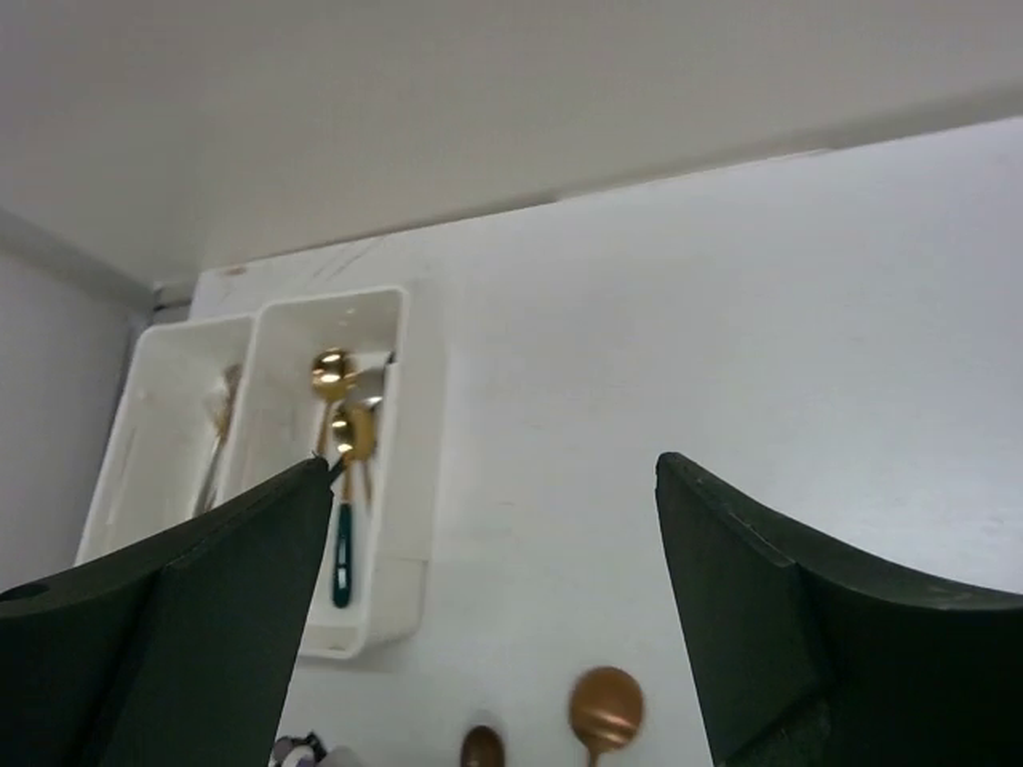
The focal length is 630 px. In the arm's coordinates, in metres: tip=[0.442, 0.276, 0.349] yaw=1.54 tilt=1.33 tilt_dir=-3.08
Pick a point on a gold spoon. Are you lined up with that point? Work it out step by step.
Gold spoon: at (605, 707)
Going straight down, the gripper lands at: (683, 603)
Gap right in the picture: about -0.054 m
Gap up in the picture: about -0.062 m
Picture right, in the arm's axes = (cos(yaw), sin(yaw)) = (cos(1.54), sin(1.54)) = (0.031, 1.000)
Picture up, in the arm's axes = (-sin(yaw), cos(yaw)) = (-1.000, 0.031)
Move = gap right * picture right + gap up * picture up = -0.054 * (0.031, 1.000) + (-0.062) * (-1.000, 0.031) = (0.060, -0.056) m
Target = tip + move = (0.442, 0.276) + (0.060, -0.056) = (0.502, 0.220) m
Distance to move = sqrt(0.060^2 + (-0.056)^2) = 0.082 m
Lined up (within 0.02 m)? 0.082 >= 0.02, so no
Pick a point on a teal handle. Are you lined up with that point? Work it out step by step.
Teal handle: at (342, 552)
Going straight down, the gripper lands at: (683, 603)
Gap right in the picture: about -0.260 m
Gap up in the picture: about 0.050 m
Picture right, in the arm's axes = (cos(yaw), sin(yaw)) = (cos(1.54), sin(1.54)) = (0.031, 1.000)
Picture up, in the arm's axes = (-sin(yaw), cos(yaw)) = (-1.000, 0.031)
Move = gap right * picture right + gap up * picture up = -0.260 * (0.031, 1.000) + 0.050 * (-1.000, 0.031) = (-0.058, -0.258) m
Target = tip + move = (0.442, 0.276) + (-0.058, -0.258) = (0.384, 0.018) m
Distance to move = sqrt((-0.058)^2 + (-0.258)^2) = 0.264 m
Lined up (within 0.02 m)? 0.264 >= 0.02, so no
